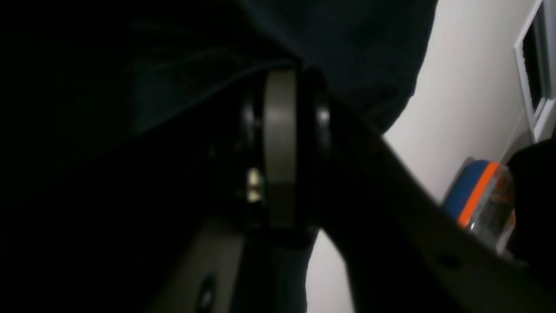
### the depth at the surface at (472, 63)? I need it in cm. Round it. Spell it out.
thirty-one centimetres

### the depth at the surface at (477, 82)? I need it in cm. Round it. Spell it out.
thirty-two centimetres

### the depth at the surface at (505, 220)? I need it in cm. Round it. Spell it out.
forty centimetres

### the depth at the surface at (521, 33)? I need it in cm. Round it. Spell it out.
thirty-six centimetres

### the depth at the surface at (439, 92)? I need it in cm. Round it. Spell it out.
twenty-eight centimetres

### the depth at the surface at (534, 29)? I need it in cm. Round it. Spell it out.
thirty-nine centimetres

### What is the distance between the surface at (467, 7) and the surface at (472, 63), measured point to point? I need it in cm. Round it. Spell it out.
six centimetres

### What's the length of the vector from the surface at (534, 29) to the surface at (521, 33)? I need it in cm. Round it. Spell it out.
four centimetres

